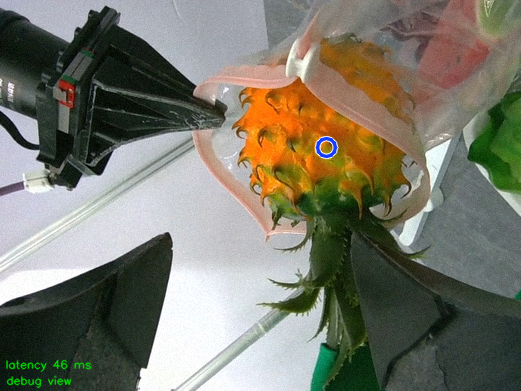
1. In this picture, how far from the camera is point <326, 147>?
14.9 cm
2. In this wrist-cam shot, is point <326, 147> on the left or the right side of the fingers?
right
